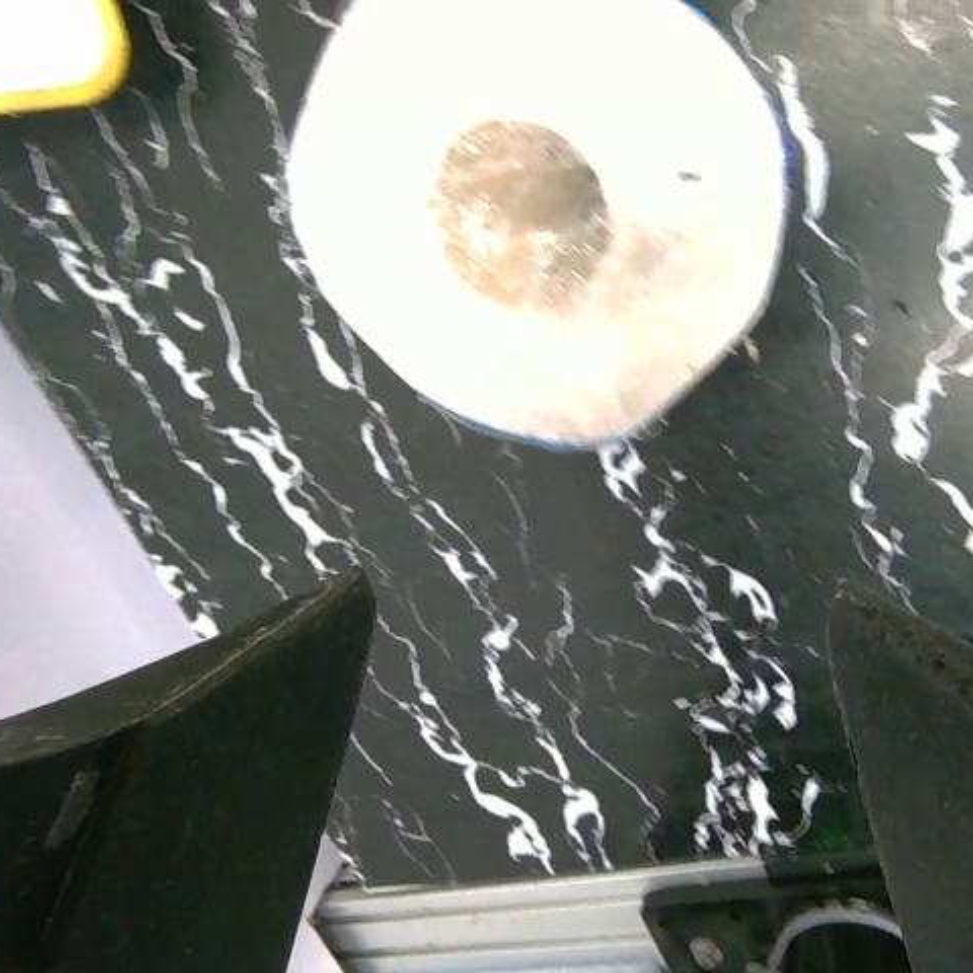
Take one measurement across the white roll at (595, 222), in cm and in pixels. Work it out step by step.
Real span: about 11.0 cm
Edge pixels: (294, 222), (783, 222)
Span in pixels = 783 - 294 = 489 px
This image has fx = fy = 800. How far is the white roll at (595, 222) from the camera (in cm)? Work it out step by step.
Depth = focal length * real span / span in pixels = 800 * 11.0 / 489 = 18.0 cm
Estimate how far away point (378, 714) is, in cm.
39.8
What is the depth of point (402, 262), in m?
0.180
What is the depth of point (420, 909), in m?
0.456
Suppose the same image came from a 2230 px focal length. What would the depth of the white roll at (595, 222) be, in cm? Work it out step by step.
Depth = focal length * real span / span in pixels = 2230 * 11.0 / 489 = 50.2 cm
